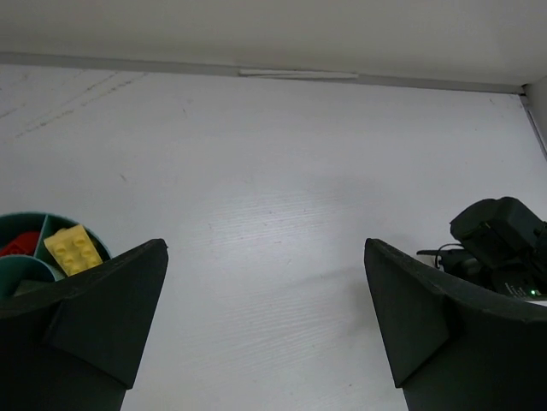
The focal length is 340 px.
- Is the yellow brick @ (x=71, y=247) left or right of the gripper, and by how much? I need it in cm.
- 17.5 cm to the left
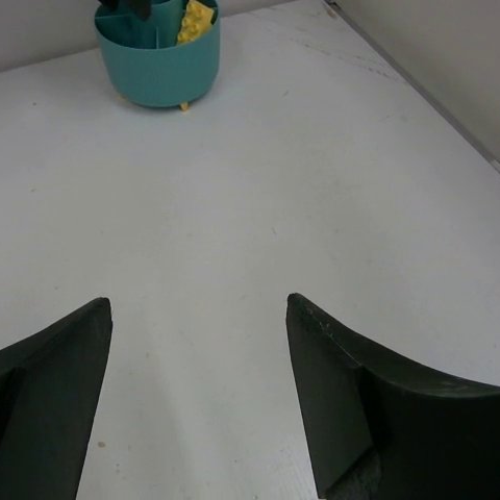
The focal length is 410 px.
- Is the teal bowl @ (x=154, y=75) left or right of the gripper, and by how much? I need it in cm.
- 6.0 cm to the left
